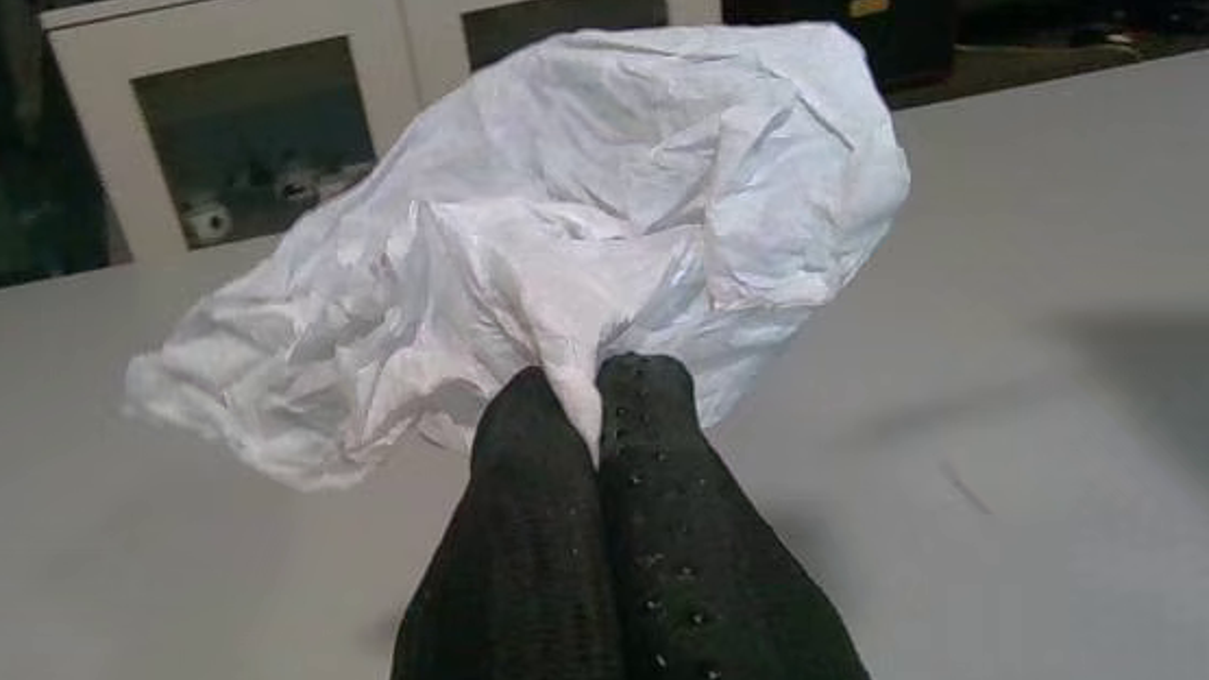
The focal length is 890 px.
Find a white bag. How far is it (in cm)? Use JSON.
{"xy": [674, 188], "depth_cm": 12.1}
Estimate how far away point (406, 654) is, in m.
0.065
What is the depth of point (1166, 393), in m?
0.272
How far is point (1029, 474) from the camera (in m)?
0.250
